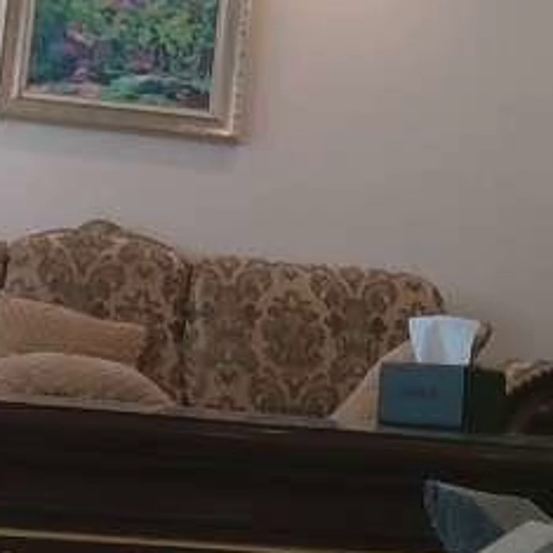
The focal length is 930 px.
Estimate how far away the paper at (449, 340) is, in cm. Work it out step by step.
Actual span ~ 8.7 cm
Endpoints: (410, 340), (474, 340)
Apparent span = 474 - 410 = 64 px
Depth = focal length * actual span / apparent span = 930 * 8.7 / 64 = 126.4 cm
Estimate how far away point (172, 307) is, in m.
2.67
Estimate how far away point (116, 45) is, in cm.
302.7
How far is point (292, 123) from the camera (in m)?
3.06
